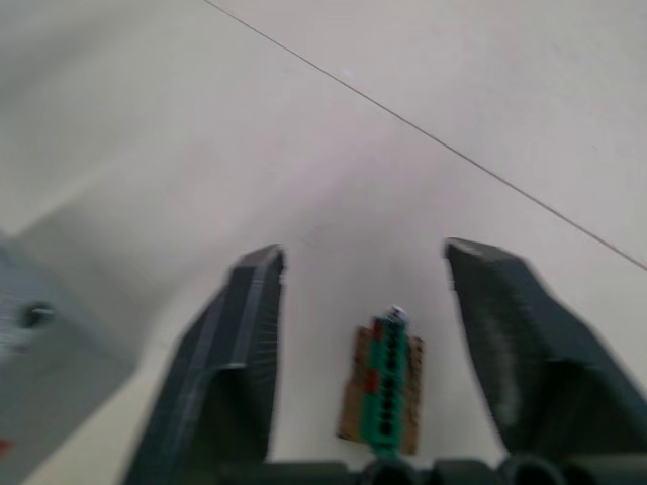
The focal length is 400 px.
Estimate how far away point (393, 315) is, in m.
0.16
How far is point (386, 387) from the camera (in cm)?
14.3
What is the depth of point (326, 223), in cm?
18.6
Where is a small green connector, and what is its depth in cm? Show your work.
Location: (384, 390)
Opposite edges: (366, 380), (405, 384)
Span in the image = sqrt((405 - 366)**2 + (384 - 380)**2) = 39 px
Physical span ~ 1.4 cm
Distance from the camera = focal length * physical span / span in the image = 400 * 1.4 / 39 = 14.4 cm
